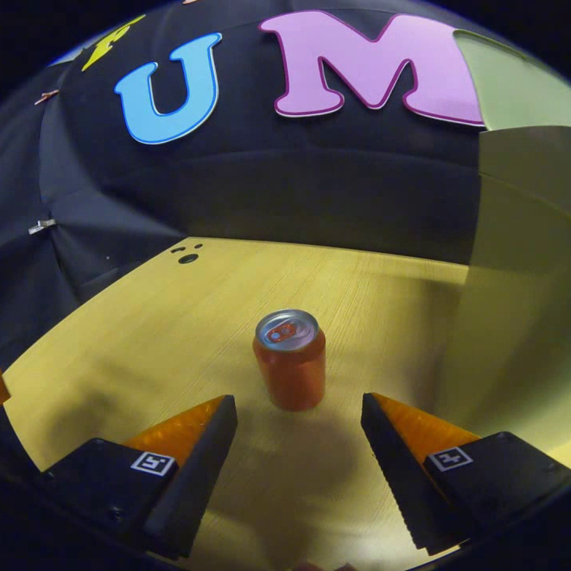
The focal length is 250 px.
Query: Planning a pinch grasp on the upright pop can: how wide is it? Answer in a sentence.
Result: Measured across, the upright pop can comes to 6 cm.
